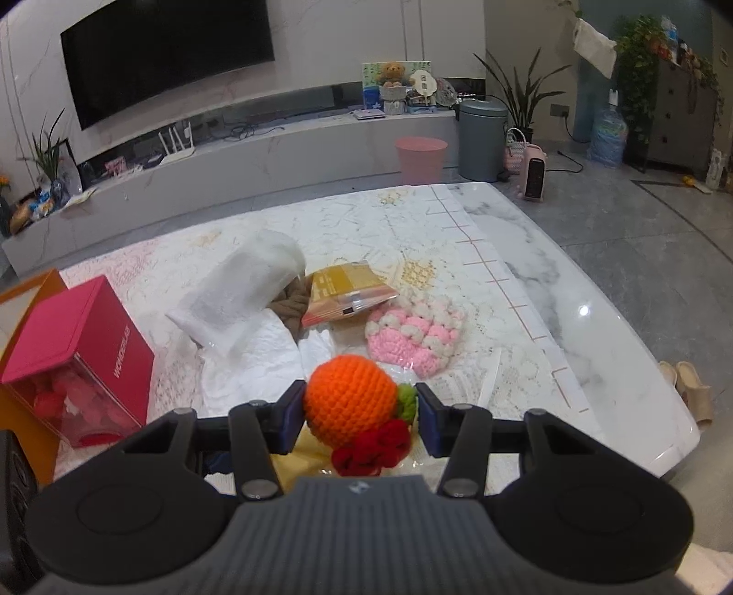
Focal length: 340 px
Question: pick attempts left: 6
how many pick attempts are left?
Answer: There are 6 pick attempts left.

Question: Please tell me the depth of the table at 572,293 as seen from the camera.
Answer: 348 millimetres.

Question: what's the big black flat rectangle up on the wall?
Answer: A TV

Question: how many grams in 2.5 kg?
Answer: 2.5 kg is 2500 grams.

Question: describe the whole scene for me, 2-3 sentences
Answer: A black gripper holds an orange crocheted item with red and green parts over a table with a patterned white cover. On the table are a pink and white knitted piece, a yellow packet, white cloth, translucent plastic and a red box. Behind it is a room with a wall-mounted TV, a long ledge, plants and a grey tiled floor.

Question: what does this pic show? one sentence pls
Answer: A robot gripper is holding an orange crocheted item above a cluttered table in a living room.

